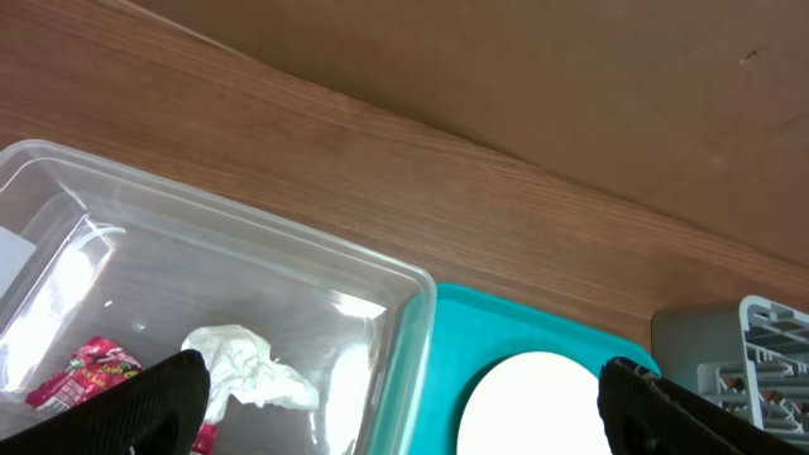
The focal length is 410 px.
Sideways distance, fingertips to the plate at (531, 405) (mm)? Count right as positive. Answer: +127
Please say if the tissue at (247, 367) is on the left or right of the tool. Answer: left
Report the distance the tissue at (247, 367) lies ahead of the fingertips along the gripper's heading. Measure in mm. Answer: 165
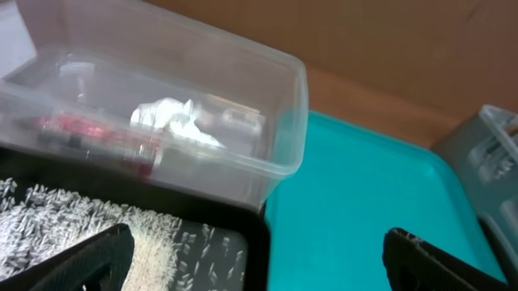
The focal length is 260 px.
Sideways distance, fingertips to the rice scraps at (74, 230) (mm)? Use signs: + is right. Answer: -158
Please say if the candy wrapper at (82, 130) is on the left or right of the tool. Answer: left
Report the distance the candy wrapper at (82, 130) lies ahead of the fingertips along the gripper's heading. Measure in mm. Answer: 131
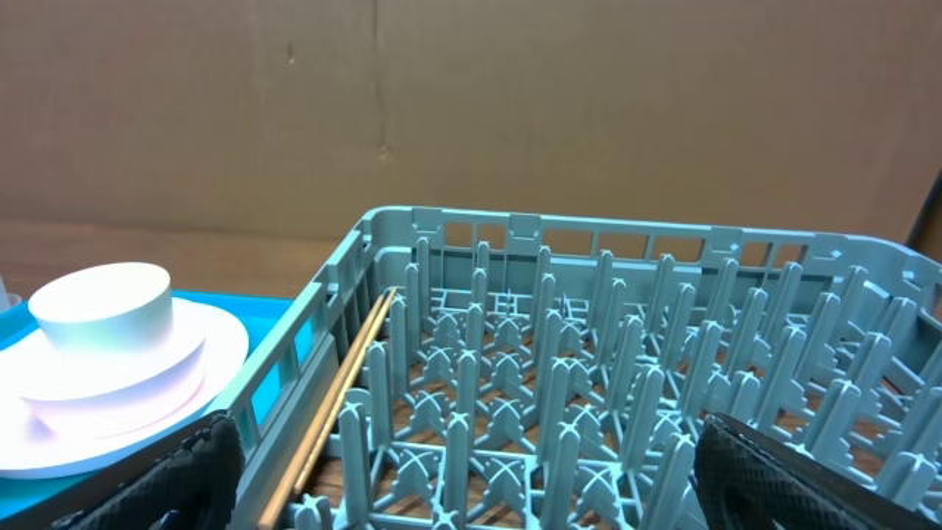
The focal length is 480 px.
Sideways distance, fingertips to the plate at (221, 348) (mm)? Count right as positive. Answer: -194
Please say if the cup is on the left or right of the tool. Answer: left
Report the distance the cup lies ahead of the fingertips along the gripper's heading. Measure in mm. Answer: 192
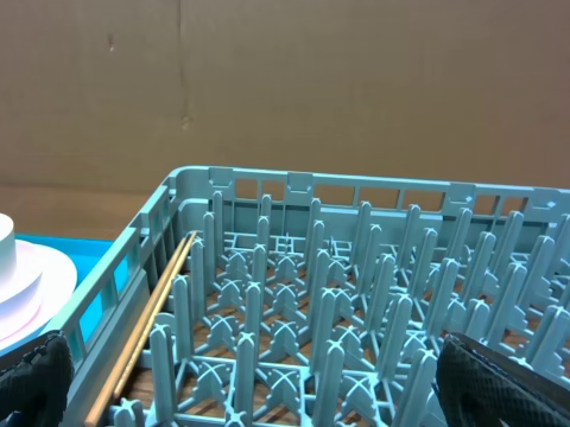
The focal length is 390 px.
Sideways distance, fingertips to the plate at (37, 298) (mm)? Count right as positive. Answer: -191
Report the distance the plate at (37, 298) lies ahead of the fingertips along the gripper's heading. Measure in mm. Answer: 202
